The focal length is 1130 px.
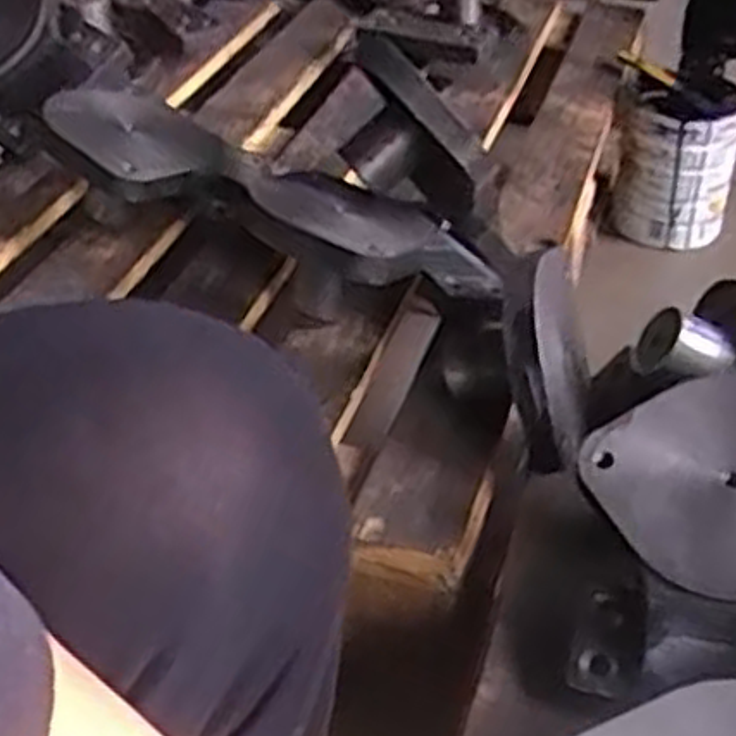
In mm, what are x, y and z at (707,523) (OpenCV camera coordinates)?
(187, 85, 606)

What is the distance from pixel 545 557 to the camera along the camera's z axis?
672 mm

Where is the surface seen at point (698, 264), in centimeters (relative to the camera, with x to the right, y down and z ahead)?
(37.1, -11.6, 125.4)

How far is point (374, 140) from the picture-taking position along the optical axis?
0.878 meters

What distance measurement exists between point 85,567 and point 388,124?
0.653 m

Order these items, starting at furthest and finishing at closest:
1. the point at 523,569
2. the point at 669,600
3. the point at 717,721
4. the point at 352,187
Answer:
the point at 352,187, the point at 523,569, the point at 669,600, the point at 717,721

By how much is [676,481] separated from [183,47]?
836 millimetres

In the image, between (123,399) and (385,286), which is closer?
(123,399)

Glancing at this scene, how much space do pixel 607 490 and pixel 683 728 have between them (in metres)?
0.171

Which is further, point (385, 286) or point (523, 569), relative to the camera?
point (385, 286)

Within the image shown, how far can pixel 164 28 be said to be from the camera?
1.272m

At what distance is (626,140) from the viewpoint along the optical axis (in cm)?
123.0

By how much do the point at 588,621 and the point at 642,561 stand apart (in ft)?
0.163

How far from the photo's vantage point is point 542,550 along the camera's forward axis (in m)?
0.675

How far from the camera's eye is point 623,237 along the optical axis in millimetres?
1264

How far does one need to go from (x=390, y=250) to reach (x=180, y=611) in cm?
56.4

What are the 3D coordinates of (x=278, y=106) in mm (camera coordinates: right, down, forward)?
(-95, -281, 1251)

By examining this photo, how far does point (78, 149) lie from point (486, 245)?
12.86 inches

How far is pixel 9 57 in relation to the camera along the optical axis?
1.149 meters

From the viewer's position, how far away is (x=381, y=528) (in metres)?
0.693

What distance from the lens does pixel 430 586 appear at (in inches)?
27.20

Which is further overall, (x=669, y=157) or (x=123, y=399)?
(x=669, y=157)

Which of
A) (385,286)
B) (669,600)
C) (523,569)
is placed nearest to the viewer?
(669,600)
